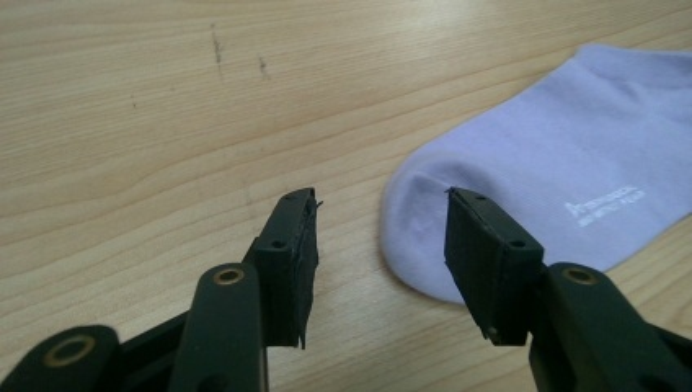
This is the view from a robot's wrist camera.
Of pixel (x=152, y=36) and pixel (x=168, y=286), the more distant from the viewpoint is pixel (x=152, y=36).
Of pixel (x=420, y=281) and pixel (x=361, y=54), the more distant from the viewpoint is pixel (x=361, y=54).
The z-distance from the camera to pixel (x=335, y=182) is 6.0 in.
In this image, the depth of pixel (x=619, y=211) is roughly 5.8 in.
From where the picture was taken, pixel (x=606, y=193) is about 6.0 in away.
